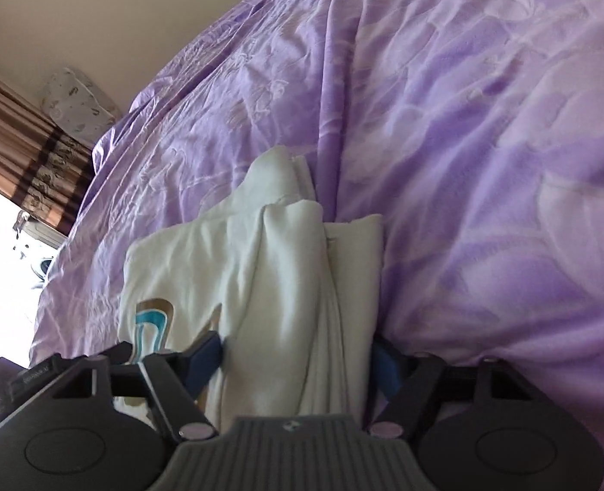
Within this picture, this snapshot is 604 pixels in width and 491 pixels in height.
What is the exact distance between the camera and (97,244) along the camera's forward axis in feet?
1.59

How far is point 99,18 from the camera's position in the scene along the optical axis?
1201 millimetres

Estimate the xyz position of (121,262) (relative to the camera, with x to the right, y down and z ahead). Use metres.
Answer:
(-0.227, 0.019, 0.363)

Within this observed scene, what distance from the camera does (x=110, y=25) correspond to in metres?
1.26

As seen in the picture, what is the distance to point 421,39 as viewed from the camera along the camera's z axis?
0.18 m

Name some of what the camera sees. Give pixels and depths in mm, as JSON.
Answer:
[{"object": "bedspread", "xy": [490, 165], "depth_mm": 101}]

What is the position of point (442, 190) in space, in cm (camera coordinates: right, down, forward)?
(5.7, -2.3, 12.2)

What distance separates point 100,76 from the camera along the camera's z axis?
4.885 feet

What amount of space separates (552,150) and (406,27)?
0.623 ft

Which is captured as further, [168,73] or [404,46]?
[168,73]

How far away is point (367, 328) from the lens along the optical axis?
0.369ft

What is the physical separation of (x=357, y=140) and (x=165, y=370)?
17.8cm

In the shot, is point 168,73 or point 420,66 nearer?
point 420,66

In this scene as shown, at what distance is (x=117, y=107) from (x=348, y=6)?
1964 millimetres

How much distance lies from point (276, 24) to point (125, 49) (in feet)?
5.17

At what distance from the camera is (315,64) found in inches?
10.57

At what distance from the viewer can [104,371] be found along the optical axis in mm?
72

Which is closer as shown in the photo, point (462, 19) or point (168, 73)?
point (462, 19)
